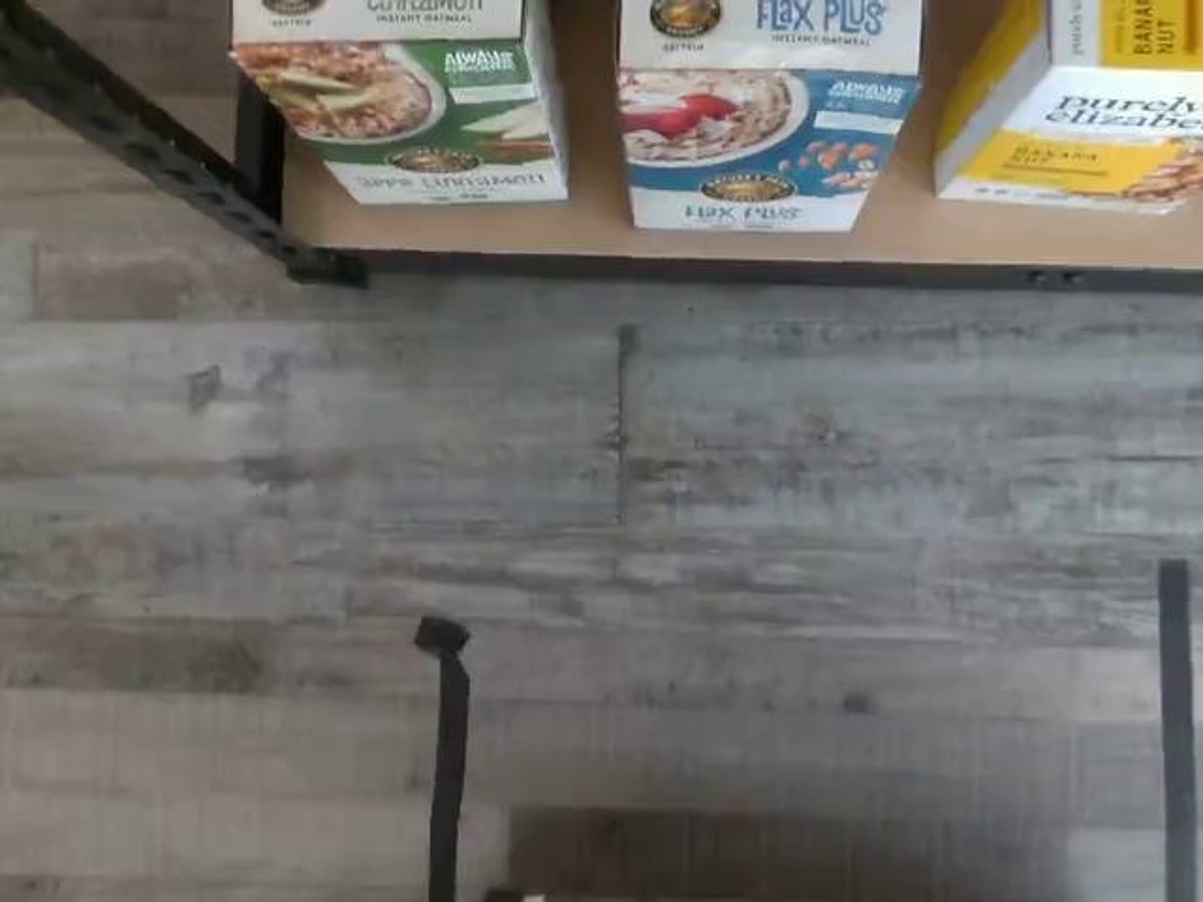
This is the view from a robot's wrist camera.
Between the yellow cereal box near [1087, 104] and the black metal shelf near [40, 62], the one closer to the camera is the black metal shelf.
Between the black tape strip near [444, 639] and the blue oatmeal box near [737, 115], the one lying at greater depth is the black tape strip.
